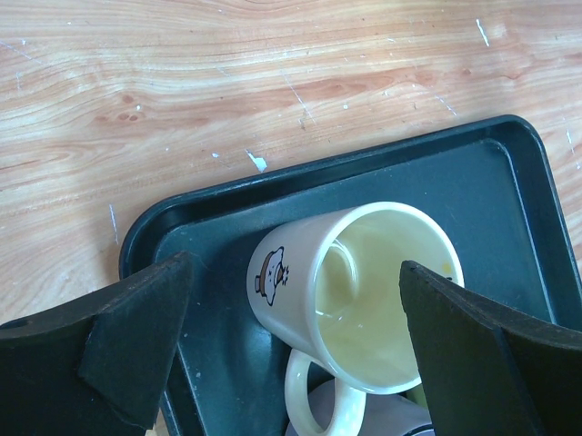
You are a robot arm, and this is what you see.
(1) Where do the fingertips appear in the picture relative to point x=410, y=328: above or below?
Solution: above
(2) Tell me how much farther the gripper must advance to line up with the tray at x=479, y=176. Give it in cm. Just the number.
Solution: 14.7
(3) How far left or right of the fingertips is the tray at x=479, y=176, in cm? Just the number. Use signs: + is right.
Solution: 15.6
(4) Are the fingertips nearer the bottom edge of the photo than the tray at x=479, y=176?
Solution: yes
